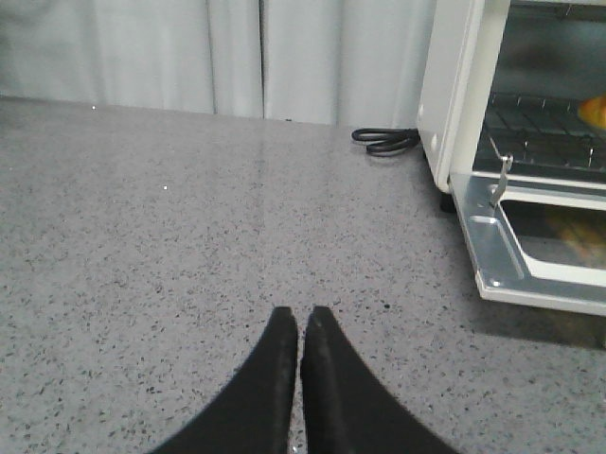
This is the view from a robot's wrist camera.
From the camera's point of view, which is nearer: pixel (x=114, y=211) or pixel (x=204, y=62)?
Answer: Pixel (x=114, y=211).
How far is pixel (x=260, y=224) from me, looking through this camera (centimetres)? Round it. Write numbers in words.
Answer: Thirty-eight centimetres.
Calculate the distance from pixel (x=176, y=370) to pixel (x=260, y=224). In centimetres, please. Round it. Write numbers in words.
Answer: Sixteen centimetres.
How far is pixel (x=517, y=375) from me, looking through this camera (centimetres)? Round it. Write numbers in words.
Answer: Twenty-four centimetres.
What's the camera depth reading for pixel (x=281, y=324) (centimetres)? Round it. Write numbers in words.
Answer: Ten centimetres.
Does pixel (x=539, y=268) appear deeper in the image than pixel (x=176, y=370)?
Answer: Yes.
